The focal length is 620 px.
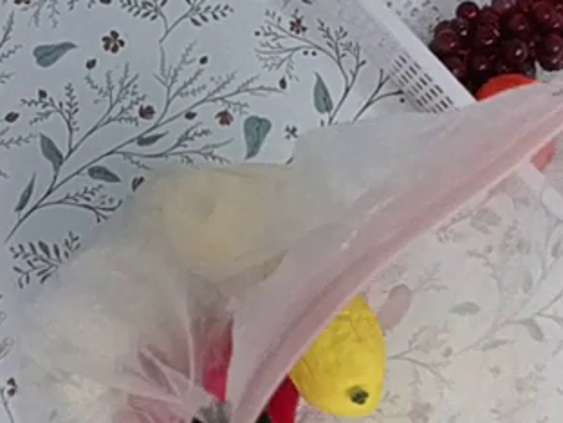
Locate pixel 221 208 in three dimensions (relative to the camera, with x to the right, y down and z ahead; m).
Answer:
(-0.040, -0.002, 0.404)

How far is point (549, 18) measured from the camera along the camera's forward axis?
0.438 m

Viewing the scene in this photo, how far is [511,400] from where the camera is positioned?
413 mm

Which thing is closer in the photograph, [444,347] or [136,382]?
[136,382]

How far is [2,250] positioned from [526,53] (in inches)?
15.99

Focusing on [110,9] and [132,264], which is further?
[110,9]

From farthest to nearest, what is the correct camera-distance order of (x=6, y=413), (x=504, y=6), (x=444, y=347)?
(x=504, y=6) → (x=444, y=347) → (x=6, y=413)

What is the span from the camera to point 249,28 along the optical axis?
453 mm

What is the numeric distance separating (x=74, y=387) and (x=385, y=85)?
1.035 ft

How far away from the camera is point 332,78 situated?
461 mm

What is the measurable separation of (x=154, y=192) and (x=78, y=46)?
12.5 cm

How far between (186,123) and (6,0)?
171 millimetres

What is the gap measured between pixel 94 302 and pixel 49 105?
0.468 ft

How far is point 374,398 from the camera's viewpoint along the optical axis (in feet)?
0.836

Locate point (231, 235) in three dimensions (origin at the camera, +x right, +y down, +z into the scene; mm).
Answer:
(-32, 16, 400)

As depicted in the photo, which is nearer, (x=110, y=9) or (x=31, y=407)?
(x=31, y=407)

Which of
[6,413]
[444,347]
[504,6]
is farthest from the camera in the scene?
[504,6]

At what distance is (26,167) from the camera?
0.396 m

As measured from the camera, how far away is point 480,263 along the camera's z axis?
417 millimetres

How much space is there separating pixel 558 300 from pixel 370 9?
0.835ft

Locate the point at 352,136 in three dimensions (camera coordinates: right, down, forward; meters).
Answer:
(0.051, -0.053, 0.434)

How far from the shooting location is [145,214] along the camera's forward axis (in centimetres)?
39.9

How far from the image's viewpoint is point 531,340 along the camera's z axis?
42.2 centimetres
